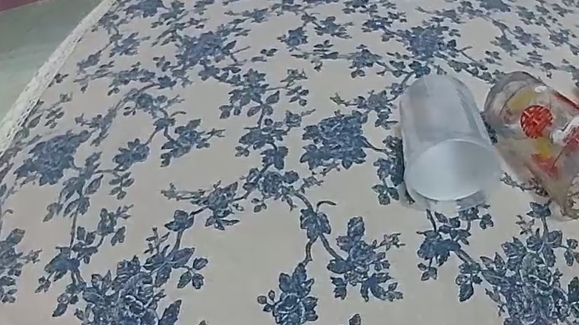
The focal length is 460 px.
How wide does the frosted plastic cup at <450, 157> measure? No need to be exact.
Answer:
0.05 m
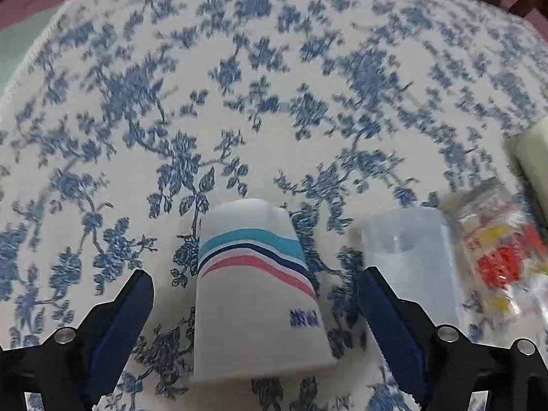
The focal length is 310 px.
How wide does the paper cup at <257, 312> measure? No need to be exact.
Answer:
0.05 m
